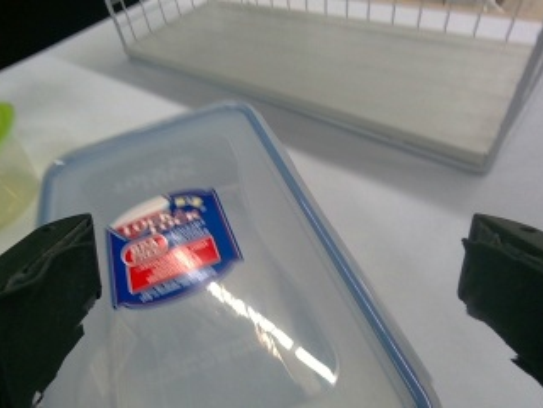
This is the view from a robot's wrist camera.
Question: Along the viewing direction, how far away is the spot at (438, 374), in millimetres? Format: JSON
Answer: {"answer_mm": 173}

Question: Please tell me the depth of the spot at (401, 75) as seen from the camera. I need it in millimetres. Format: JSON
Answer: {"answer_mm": 309}

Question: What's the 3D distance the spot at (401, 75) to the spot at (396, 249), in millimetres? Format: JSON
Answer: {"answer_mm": 163}

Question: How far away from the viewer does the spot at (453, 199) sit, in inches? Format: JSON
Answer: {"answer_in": 9.3}

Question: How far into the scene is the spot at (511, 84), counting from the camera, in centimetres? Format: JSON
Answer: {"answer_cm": 28.6}

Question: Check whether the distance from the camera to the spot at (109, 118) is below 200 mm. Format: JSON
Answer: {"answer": false}

